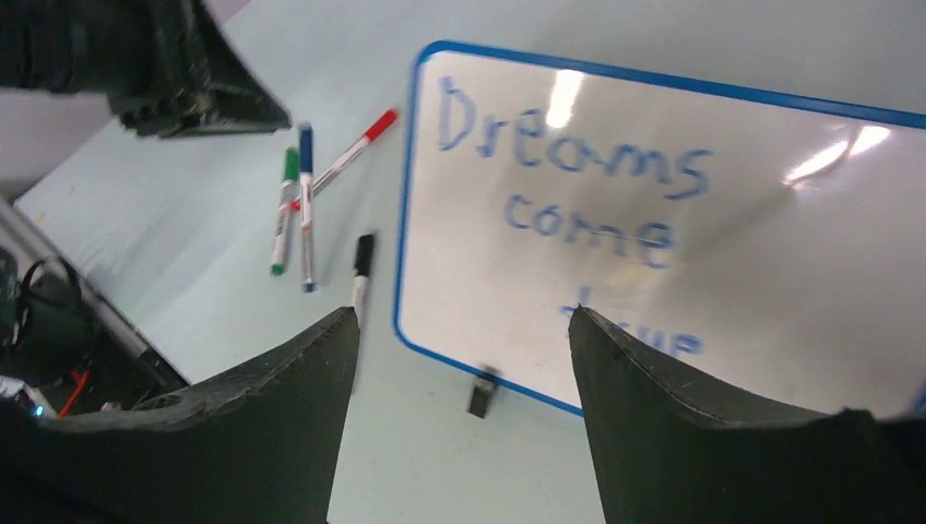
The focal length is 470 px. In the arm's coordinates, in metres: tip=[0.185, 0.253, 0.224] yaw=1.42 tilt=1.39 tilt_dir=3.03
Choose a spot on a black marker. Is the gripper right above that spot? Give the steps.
Black marker: pixel (361, 268)
Going straight down, the gripper lands at: (527, 430)
Gap right in the picture ≈ -0.132 m
Gap up in the picture ≈ 0.135 m
Picture right, in the arm's axes = (cos(yaw), sin(yaw)) = (cos(1.42), sin(1.42)) = (0.150, 0.989)
Picture up, in the arm's axes = (-sin(yaw), cos(yaw)) = (-0.989, 0.150)
Move = gap right × picture right + gap up × picture up = -0.132 × (0.150, 0.989) + 0.135 × (-0.989, 0.150) = (-0.153, -0.110) m
Target = tip + move = (0.185, 0.253) + (-0.153, -0.110) = (0.032, 0.143) m
Distance to move = √((-0.153)² + (-0.110)²) = 0.188 m
Lined up (within 0.02 m)? 0.188 ≥ 0.02, so no
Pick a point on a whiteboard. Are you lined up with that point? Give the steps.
Whiteboard: pixel (699, 251)
Going straight down, the gripper lands at: (527, 430)
Gap right in the picture ≈ 0.104 m
Gap up in the picture ≈ 0.066 m
Picture right, in the arm's axes = (cos(yaw), sin(yaw)) = (cos(1.42), sin(1.42)) = (0.150, 0.989)
Picture up, in the arm's axes = (-sin(yaw), cos(yaw)) = (-0.989, 0.150)
Move = gap right × picture right + gap up × picture up = 0.104 × (0.150, 0.989) + 0.066 × (-0.989, 0.150) = (-0.050, 0.113) m
Target = tip + move = (0.185, 0.253) + (-0.050, 0.113) = (0.135, 0.366) m
Distance to move = √((-0.050)² + 0.113²) = 0.124 m
Lined up (within 0.02 m)? 0.124 ≥ 0.02, so no
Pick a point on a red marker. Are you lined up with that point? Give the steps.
Red marker: pixel (349, 152)
Going straight down, the gripper lands at: (527, 430)
Gap right in the picture ≈ -0.159 m
Gap up in the picture ≈ 0.266 m
Picture right, in the arm's axes = (cos(yaw), sin(yaw)) = (cos(1.42), sin(1.42)) = (0.150, 0.989)
Picture up, in the arm's axes = (-sin(yaw), cos(yaw)) = (-0.989, 0.150)
Move = gap right × picture right + gap up × picture up = -0.159 × (0.150, 0.989) + 0.266 × (-0.989, 0.150) = (-0.287, -0.117) m
Target = tip + move = (0.185, 0.253) + (-0.287, -0.117) = (-0.102, 0.136) m
Distance to move = √((-0.287)² + (-0.117)²) = 0.310 m
Lined up (within 0.02 m)? 0.310 ≥ 0.02, so no
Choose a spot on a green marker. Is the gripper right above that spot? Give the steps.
Green marker: pixel (284, 207)
Going straight down, the gripper lands at: (527, 430)
Gap right in the picture ≈ -0.217 m
Gap up in the picture ≈ 0.206 m
Picture right, in the arm's axes = (cos(yaw), sin(yaw)) = (cos(1.42), sin(1.42)) = (0.150, 0.989)
Picture up, in the arm's axes = (-sin(yaw), cos(yaw)) = (-0.989, 0.150)
Move = gap right × picture right + gap up × picture up = -0.217 × (0.150, 0.989) + 0.206 × (-0.989, 0.150) = (-0.236, -0.184) m
Target = tip + move = (0.185, 0.253) + (-0.236, -0.184) = (-0.051, 0.069) m
Distance to move = √((-0.236)² + (-0.184)²) = 0.299 m
Lined up (within 0.02 m)? 0.299 ≥ 0.02, so no
